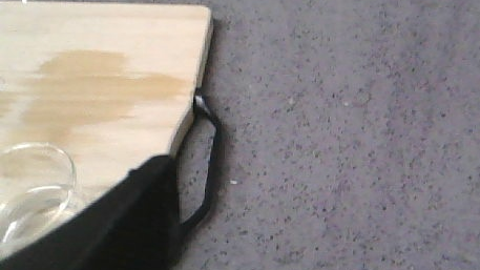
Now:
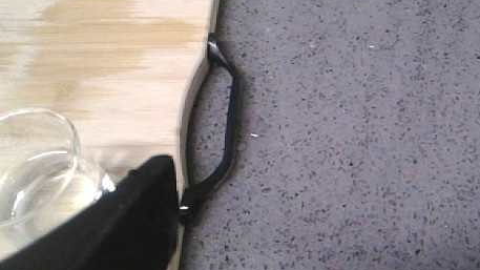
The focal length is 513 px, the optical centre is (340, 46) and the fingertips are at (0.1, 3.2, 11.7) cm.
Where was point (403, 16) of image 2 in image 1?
[376, 77]
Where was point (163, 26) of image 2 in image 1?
[153, 81]
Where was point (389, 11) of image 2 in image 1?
[362, 72]
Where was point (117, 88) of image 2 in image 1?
[106, 135]
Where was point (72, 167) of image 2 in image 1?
[63, 202]
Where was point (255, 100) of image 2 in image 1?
[236, 150]
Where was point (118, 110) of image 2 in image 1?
[106, 155]
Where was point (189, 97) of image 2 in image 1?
[174, 144]
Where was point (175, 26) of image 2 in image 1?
[165, 81]
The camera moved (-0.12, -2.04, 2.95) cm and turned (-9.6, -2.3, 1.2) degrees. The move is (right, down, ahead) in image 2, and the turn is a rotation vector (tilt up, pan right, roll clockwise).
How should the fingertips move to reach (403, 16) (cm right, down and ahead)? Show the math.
Same point in image 1: (376, 77)
Lens distortion: small
Corrected for the turn = (376, 77) rotated by (9.6, 2.3, -1.2) degrees = (397, -10)
Parallax in y = -10 - 16 = -26 px
Pixels from centre = -10 - 46 = -56 px
Depth = (focal length * move down - pixels from centre * move ahead) / parallax = (513 * (-2.04) - (-56) * 2.95) / (-26) = (-1046.52 - (-165.2)) / (-26) = -881.32 / (-26) = 33.9 cm
Right of the camera = (x - centre x) * depth / focal length = (403 - 340) * 33.9 / 513 = 4.2 cm
Down from the camera = (y - centre y) * depth / focal length = (16 - 46) * 33.9 / 513 = -2.0 cm
Offset = (right, down, depth) - fingertips = (4.2, -2.0, 33.9) - (0.1, 3.2, 11.7) = (4.1, -5.2, 22.2) cm
Would the fingertips close on that exact spot? no
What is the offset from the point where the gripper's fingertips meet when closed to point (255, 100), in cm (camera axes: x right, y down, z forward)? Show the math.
Same point in image 1: (236, 150)
Lens distortion: small
Corrected for the turn = (236, 150) rotated by (9.6, 2.3, -1.2) degrees = (260, 64)
Parallax in y = 64 - 100 = -36 px
Pixels from centre = 64 - 46 = 18 px
Depth = (focal length * move down - pixels from centre * move ahead) / parallax = (513 * (-2.04) - 18 * 2.95) / (-36) = (-1046.52 - 53.1) / (-36) = -1099.62 / (-36) = 30.5 cm
Right of the camera = (x - centre x) * depth / focal length = (255 - 340) * 30.5 / 513 = -5.1 cm
Down from the camera = (y - centre y) * depth / focal length = (100 - 46) * 30.5 / 513 = 3.2 cm
Offset = (right, down, depth) - fingertips = (-5.1, 3.2, 30.5) - (0.1, 3.2, 11.7) = (-5.2, 0.0, 18.8) cm
Would the fingertips close on that exact spot? no
